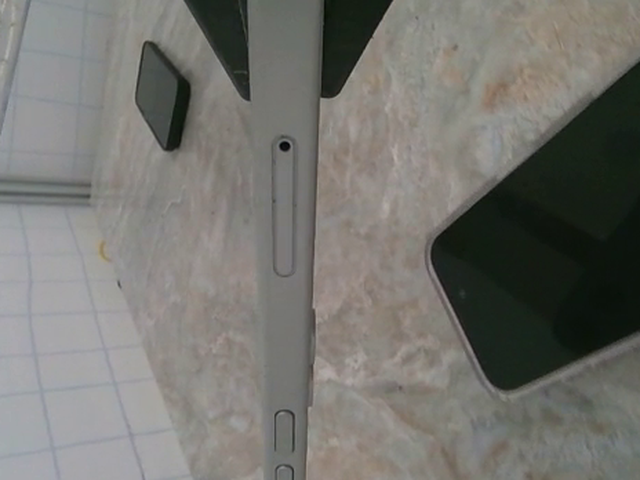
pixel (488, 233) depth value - 207 millimeters
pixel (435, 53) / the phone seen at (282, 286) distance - 195 millimeters
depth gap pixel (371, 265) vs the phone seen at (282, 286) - 199 millimeters
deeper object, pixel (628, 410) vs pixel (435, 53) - pixel (435, 53)
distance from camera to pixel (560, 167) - 184 millimeters
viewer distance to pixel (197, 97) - 487 millimeters
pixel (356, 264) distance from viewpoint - 296 millimeters
